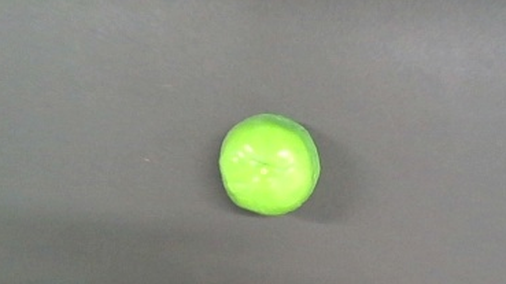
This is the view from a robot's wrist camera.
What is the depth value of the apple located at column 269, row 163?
36 cm
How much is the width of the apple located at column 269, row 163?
7 cm
